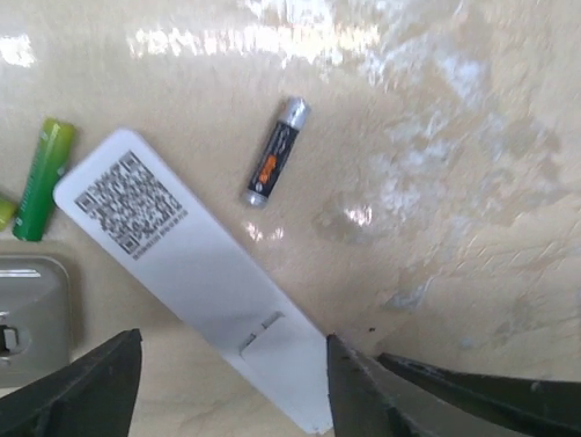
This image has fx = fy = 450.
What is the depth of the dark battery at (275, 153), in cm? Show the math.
Real span ≈ 4.3 cm
Opposite edges: (252, 204), (301, 99)
Apparent span = √((301 - 252)² + (204 - 99)²) = 116 px
Distance = focal length × real span / apparent span = 450 × 4.3 / 116 = 16.7 cm
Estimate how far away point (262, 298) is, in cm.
17.4
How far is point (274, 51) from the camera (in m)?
0.167
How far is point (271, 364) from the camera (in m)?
0.185
